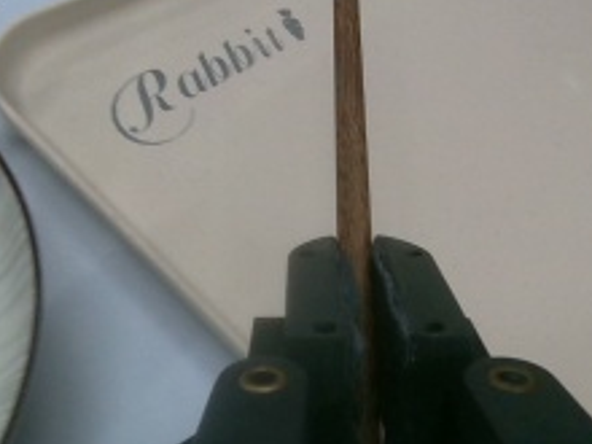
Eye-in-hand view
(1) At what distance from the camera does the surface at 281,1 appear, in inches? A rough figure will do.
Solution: It's 10 inches away.
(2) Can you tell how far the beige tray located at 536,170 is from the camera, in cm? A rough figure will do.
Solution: The camera is 24 centimetres from the beige tray located at 536,170.
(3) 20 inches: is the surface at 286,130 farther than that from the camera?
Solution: no
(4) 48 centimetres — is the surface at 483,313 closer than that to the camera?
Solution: yes
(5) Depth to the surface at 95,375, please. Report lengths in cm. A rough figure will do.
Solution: 16 centimetres.
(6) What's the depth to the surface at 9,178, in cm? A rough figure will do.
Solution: 15 centimetres from the camera.
